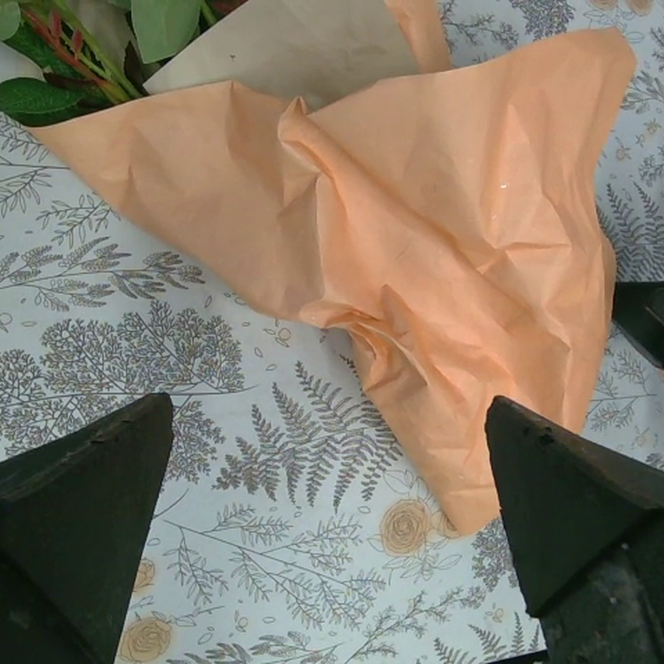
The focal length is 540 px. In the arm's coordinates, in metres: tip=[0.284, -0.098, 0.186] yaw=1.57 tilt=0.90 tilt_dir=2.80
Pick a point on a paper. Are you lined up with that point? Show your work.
Paper: at (317, 51)
Spot straight below the gripper: (212, 358)
Error right in the image ≈ 0.029 m
Error up in the image ≈ 0.141 m
Image right, in the arm's axes = (cos(yaw), sin(yaw)) = (cos(1.57), sin(1.57)) = (0.001, 1.000)
Image up, in the arm's axes = (-sin(yaw), cos(yaw)) = (-1.000, 0.001)
Move = error right × image right + error up × image up = 0.029 × (0.001, 1.000) + 0.141 × (-1.000, 0.001) = (-0.141, 0.029) m
Goal = tip + move = (0.284, -0.098) + (-0.141, 0.029) = (0.143, -0.069) m
Distance to move = √((-0.141)² + 0.029²) = 0.144 m
Lined up (within 0.02 m)? 0.144 ≥ 0.02, so no
